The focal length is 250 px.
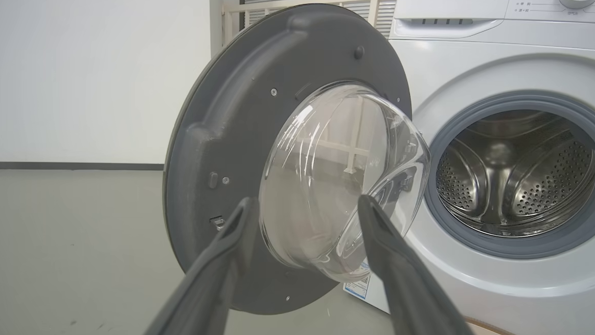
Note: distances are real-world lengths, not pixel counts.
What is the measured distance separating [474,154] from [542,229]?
15.04 inches

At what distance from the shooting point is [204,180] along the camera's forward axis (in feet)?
0.800

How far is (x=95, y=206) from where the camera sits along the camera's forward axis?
3.861 feet

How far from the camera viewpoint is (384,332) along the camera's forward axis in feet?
2.093

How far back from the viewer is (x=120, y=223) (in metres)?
1.062

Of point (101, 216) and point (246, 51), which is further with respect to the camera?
point (101, 216)

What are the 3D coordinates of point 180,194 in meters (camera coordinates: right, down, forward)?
(-0.112, 0.026, 0.242)

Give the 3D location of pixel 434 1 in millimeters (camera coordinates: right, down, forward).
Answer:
(268, -327, 484)

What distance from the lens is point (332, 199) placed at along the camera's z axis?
32.0 cm

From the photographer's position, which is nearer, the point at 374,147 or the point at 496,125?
the point at 374,147

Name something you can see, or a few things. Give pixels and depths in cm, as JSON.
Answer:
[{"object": "washing machine", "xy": [517, 60], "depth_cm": 43.0}]

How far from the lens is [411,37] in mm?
516

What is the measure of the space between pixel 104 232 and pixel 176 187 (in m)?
1.018

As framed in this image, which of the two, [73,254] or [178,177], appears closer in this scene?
[178,177]

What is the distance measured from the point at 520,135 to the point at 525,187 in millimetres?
167

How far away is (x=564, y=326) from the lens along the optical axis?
1.440ft

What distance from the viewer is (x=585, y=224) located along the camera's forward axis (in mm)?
412

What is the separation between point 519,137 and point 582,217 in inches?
14.63
